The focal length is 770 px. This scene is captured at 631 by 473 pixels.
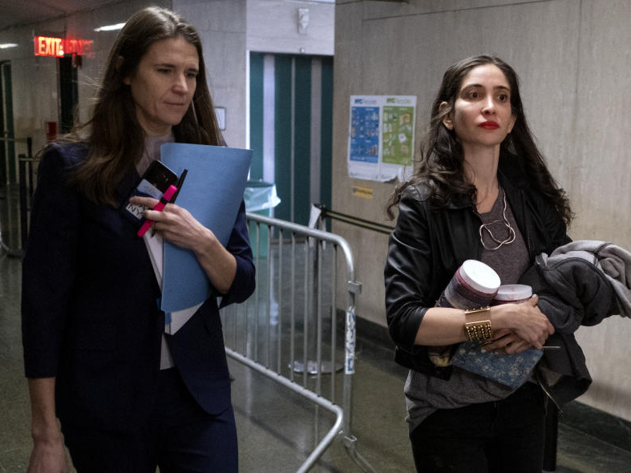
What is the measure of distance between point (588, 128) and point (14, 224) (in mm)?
8960

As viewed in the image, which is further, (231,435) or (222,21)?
(222,21)

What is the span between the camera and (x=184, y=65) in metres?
1.77

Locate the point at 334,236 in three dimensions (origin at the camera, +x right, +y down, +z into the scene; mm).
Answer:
(94, -2, 3751)

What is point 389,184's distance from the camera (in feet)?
18.5

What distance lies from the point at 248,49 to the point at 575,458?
657cm

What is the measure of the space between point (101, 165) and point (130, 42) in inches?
11.9

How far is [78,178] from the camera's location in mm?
1678

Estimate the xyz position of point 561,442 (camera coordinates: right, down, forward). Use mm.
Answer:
(1326, 1112, 4122)

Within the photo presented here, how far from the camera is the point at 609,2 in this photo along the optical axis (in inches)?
154

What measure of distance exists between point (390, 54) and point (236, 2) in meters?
3.26

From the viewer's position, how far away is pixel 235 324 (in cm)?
458

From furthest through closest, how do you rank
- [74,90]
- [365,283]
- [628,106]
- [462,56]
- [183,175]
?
[74,90] > [365,283] > [462,56] > [628,106] > [183,175]

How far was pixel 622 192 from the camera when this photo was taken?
395 centimetres

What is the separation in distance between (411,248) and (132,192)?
680 mm

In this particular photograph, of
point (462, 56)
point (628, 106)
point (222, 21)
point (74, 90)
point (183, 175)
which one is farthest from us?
point (74, 90)

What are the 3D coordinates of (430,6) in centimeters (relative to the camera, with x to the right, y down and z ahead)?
(78, -156, 520)

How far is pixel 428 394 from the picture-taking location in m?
1.92

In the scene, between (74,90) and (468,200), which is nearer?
(468,200)

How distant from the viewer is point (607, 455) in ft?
13.0

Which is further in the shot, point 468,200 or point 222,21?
point 222,21

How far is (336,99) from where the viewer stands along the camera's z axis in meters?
6.20

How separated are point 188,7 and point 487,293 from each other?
272 inches
